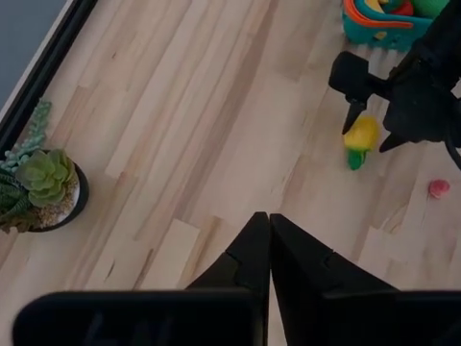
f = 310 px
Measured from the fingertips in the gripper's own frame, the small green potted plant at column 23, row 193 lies 26.3 cm left, 8.6 cm down and 23.2 cm forward.
